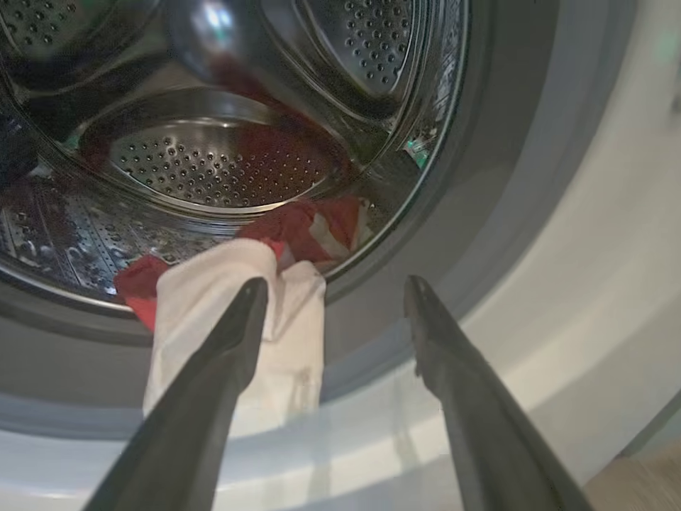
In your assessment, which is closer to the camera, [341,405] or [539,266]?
[539,266]

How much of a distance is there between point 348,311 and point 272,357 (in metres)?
0.04

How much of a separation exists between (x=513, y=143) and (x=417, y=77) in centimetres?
37.2

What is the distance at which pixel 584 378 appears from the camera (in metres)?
0.19

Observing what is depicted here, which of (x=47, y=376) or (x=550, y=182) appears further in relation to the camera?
(x=47, y=376)

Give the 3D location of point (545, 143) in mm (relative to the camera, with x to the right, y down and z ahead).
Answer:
(72, -39, 118)

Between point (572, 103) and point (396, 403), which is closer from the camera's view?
point (572, 103)

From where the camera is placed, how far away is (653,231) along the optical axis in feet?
0.48

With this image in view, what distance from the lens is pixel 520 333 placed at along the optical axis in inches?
7.17

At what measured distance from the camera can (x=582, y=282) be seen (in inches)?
6.41

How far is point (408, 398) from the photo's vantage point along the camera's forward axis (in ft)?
0.69

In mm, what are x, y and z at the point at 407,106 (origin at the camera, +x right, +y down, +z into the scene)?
(91, -202, 465)

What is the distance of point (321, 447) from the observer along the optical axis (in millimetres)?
232

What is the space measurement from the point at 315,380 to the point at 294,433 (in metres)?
0.08

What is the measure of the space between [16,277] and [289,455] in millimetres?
202

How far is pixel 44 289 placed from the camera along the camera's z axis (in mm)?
214

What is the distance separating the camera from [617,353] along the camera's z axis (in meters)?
0.18

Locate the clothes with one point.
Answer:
[295,227]

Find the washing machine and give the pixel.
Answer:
(604, 213)
